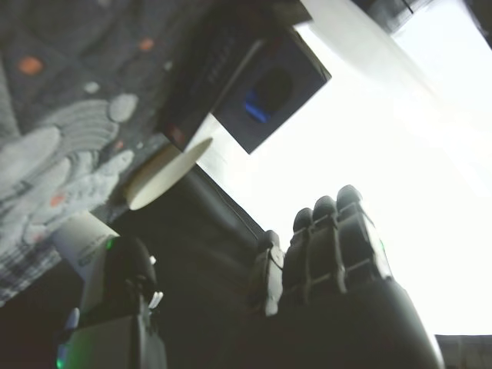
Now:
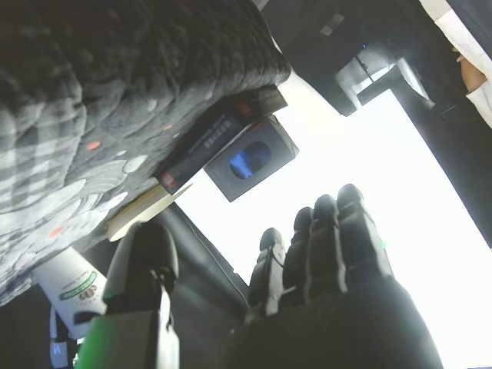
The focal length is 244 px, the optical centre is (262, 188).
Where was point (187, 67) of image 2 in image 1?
out of view
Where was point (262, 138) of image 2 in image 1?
[280, 63]
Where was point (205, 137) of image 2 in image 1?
[208, 69]
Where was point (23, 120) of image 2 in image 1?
out of view
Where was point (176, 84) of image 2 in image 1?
out of view
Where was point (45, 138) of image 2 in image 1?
out of view
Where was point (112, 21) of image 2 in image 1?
out of view
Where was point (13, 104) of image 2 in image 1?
out of view
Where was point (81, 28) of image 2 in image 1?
out of view
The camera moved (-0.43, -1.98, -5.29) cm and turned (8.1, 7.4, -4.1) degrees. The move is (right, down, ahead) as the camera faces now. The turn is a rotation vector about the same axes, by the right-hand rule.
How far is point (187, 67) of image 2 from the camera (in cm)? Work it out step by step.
In image 1: out of view, so can't triangulate
Depth ≈ 17.0 cm
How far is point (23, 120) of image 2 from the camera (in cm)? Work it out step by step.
In image 1: out of view, so can't triangulate
Depth ≈ 9.8 cm
